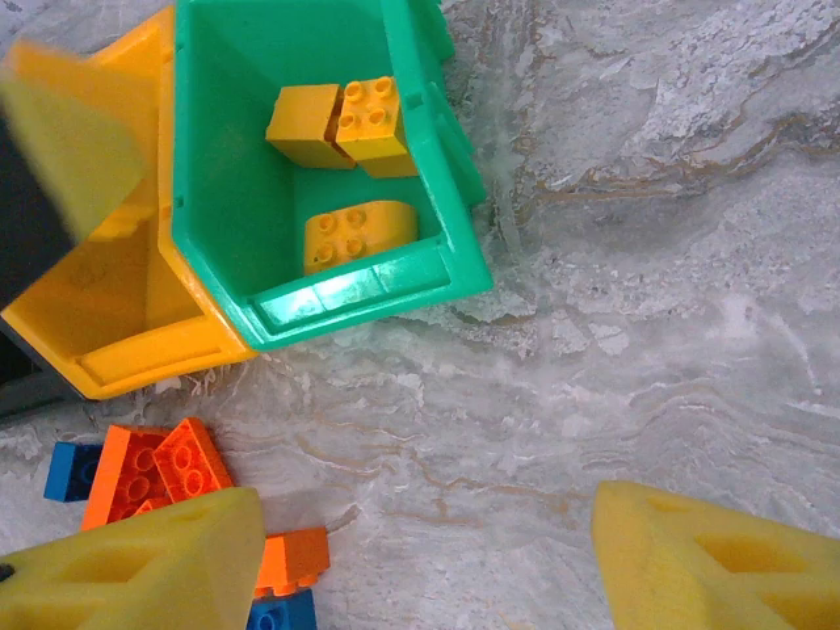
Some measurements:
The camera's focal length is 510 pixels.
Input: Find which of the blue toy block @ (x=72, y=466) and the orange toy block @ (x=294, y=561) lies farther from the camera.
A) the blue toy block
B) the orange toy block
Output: A) the blue toy block
